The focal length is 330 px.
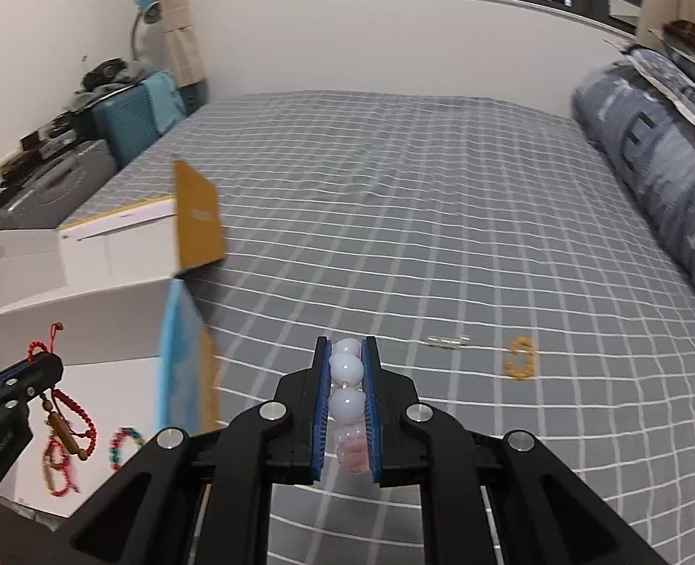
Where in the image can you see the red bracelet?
(73, 427)

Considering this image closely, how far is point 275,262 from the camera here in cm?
49.0

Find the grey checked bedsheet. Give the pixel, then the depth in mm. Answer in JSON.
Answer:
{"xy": [394, 213], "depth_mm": 578}

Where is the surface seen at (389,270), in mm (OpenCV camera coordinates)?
(60, -17, 466)

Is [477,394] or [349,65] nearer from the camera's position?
[477,394]

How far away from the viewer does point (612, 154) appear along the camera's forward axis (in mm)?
637

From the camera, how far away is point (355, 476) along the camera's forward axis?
26.0cm

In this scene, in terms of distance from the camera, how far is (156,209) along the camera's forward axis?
0.478 metres

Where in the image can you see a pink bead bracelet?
(346, 374)

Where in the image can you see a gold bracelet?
(520, 359)

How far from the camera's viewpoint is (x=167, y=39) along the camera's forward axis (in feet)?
2.806

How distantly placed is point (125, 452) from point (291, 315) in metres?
0.268

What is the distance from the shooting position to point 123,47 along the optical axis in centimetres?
87.0

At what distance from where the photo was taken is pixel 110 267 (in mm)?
473

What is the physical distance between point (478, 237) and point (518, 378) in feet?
0.886

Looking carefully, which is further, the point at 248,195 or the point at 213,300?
the point at 248,195

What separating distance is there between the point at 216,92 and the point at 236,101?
6.52 inches

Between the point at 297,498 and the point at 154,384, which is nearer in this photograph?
the point at 297,498

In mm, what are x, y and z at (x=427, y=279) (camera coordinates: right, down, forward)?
(110, -4, 447)

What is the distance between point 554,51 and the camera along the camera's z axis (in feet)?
2.344

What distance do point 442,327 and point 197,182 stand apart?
0.354 metres

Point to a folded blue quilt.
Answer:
(673, 197)
